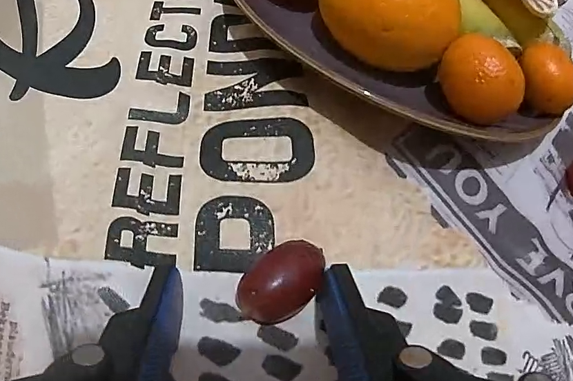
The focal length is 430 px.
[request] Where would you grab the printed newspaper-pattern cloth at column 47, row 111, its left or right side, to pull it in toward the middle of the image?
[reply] right
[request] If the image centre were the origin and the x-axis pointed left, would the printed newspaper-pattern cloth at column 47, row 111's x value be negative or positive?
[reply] positive
